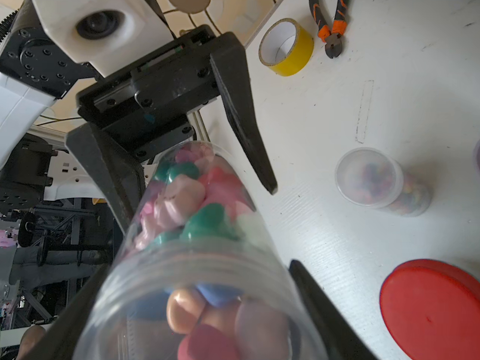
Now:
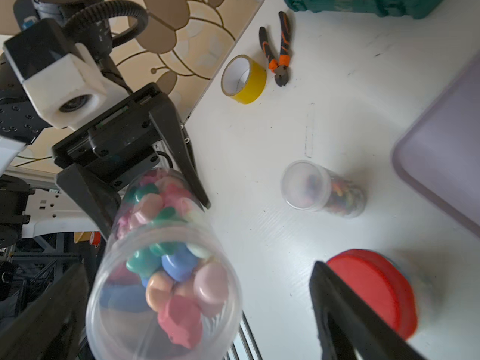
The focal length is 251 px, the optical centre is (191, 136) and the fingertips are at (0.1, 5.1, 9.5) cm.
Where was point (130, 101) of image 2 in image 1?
[185, 40]
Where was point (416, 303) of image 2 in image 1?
out of view
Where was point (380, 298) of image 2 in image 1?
[471, 325]
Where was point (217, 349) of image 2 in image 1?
out of view
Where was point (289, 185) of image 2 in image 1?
[345, 175]
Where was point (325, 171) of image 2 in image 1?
[397, 165]
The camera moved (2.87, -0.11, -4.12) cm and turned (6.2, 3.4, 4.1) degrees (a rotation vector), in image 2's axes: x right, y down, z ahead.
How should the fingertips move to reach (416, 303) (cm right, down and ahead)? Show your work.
In image 1: out of view, so can't triangulate
Depth ~ 20.6 cm
Right of the camera ~ 18.5 cm
Down from the camera ~ 12.8 cm
From the fingertips = (right, down, depth) - fingertips = (18.5, 12.8, 20.6) - (0.1, 5.1, 9.5) = (18.4, 7.7, 11.1) cm
Between the fingers? no
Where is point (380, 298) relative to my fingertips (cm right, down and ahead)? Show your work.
In image 1: (471, 325)
Lens distortion: small
With the camera's turn undone = (471, 325) rotated by (-6.2, -3.4, -4.1) degrees = (475, 335)
Parallax in x = 475 - 380 = 95 px
Pixels from centre = 475 - 191 = 284 px
Depth = (focal length * move right - pixels from centre * move ahead) / parallax = (251 * 2.87 - 284 * (-4.12)) / 95 = (720.37 - (-1170.08)) / 95 = 1890.45 / 95 = 19.9 cm
Right of the camera ~ 15.0 cm
Down from the camera ~ 12.1 cm
From the fingertips = (right, down, depth) - fingertips = (15.0, 12.1, 19.9) - (0.1, 5.1, 9.5) = (14.9, 7.0, 10.4) cm
Between the fingers? no
